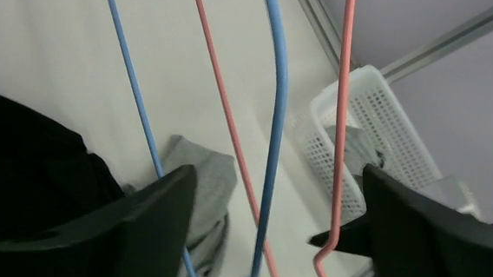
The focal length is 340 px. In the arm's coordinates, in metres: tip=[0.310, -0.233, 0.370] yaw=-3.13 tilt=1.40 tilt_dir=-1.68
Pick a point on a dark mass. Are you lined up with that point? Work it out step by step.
Dark mass: at (35, 181)
Spot straight below the gripper: (108, 256)
Offset right in the picture ≈ -0.095 m
Offset up in the picture ≈ 0.052 m
Picture right, in the arm's axes = (cos(yaw), sin(yaw)) = (cos(-3.13), sin(-3.13)) = (-1.000, -0.012)
Picture up, in the arm's axes = (-sin(yaw), cos(yaw)) = (0.012, -1.000)
Move = offset right · picture right + offset up · picture up = -0.095 · (-1.000, -0.012) + 0.052 · (0.012, -1.000) = (0.096, -0.051) m
Target = tip + move = (0.310, -0.233) + (0.096, -0.051) = (0.406, -0.284) m
Distance to move = √(0.096² + (-0.051)²) = 0.109 m
Lined up (within 0.02 m)? 0.109 ≥ 0.02, so no
